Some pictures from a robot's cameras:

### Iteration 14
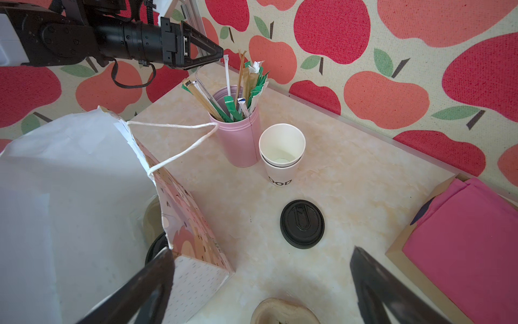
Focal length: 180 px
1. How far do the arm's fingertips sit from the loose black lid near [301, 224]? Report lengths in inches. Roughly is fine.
roughly 11 inches

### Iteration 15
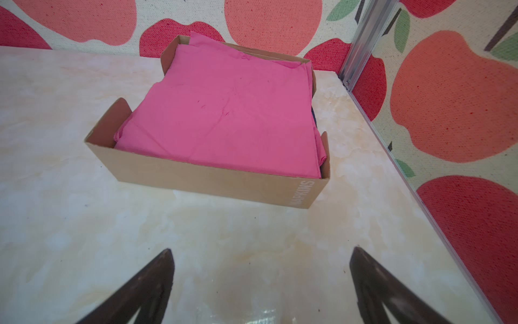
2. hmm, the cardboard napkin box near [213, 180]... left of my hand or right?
Left, judging by the image.
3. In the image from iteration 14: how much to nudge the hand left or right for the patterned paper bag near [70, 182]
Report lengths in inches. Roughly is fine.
10 inches to the left, more or less.
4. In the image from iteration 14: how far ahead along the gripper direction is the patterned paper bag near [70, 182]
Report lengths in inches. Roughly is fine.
Estimated 6 inches.
